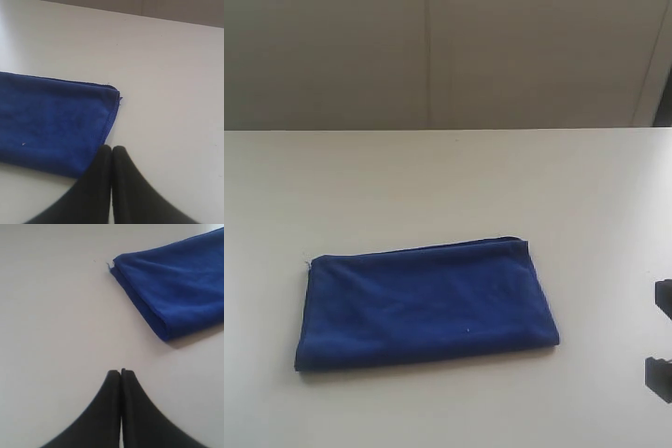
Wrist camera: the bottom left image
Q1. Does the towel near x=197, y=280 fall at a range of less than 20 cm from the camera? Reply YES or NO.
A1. NO

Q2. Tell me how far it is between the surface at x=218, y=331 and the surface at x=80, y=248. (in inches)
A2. My estimate is 10 in.

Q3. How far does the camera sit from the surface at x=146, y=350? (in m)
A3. The depth is 0.26 m.

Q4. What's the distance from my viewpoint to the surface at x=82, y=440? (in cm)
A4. Estimated at 6 cm.

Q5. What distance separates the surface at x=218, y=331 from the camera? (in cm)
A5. Its depth is about 28 cm.

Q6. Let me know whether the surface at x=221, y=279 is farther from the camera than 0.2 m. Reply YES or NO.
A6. YES

